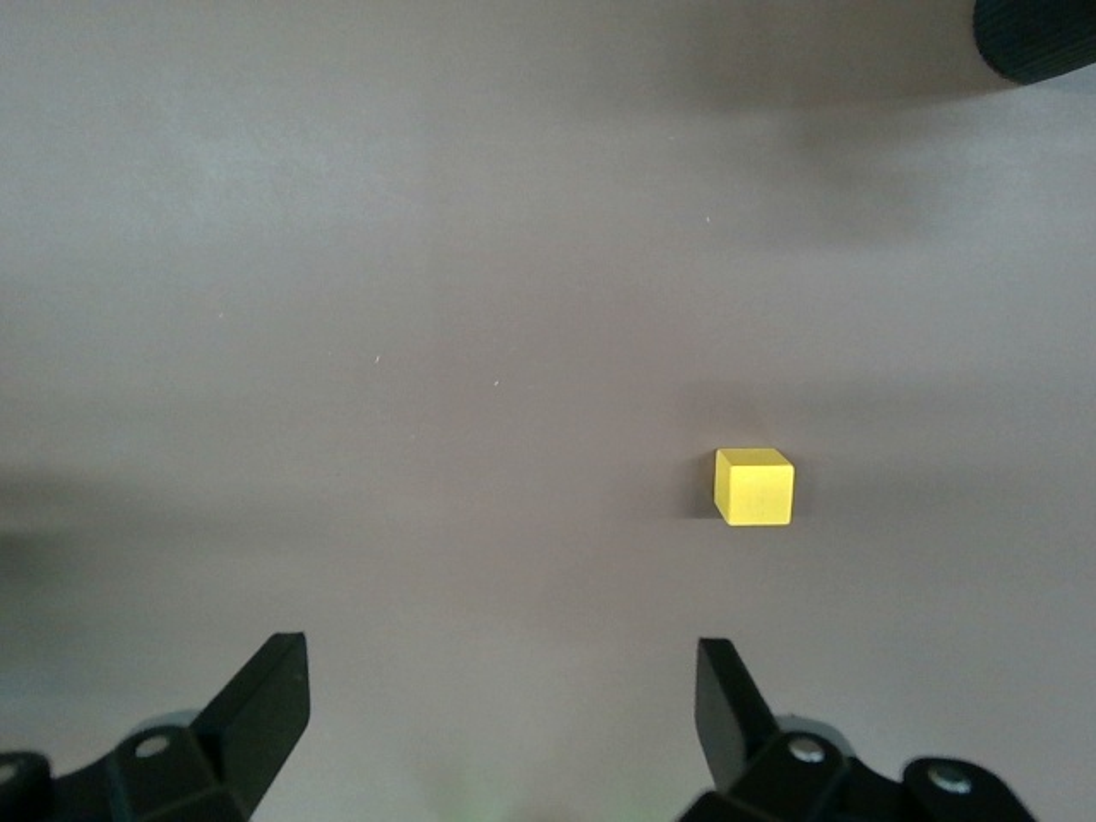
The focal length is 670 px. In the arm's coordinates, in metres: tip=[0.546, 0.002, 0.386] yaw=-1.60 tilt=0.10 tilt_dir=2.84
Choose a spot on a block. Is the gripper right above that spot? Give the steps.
Block: at (756, 478)
Going straight down, the gripper lands at: (546, 387)
Offset right in the image ~ 0.162 m
Offset up in the image ~ -0.064 m
Image right, in the arm's axes = (cos(yaw), sin(yaw)) = (cos(-1.60), sin(-1.60)) = (-0.029, -1.000)
Image up, in the arm's axes = (-sin(yaw), cos(yaw)) = (1.000, -0.029)
Move = offset right * image right + offset up * image up = 0.162 * (-0.029, -1.000) + (-0.064) * (1.000, -0.029) = (-0.069, -0.160) m
Goal = tip + move = (0.546, 0.002) + (-0.069, -0.160) = (0.477, -0.158) m
Length of the move = sqrt((-0.069)**2 + (-0.160)**2) = 0.174 m
Lined up (within 0.02 m)? 0.174 >= 0.02, so no
